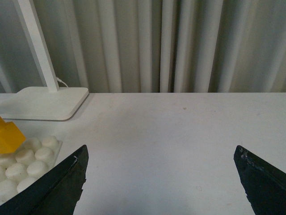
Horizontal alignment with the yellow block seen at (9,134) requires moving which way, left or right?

I'm going with left.

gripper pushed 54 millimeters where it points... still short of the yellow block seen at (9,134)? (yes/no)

yes

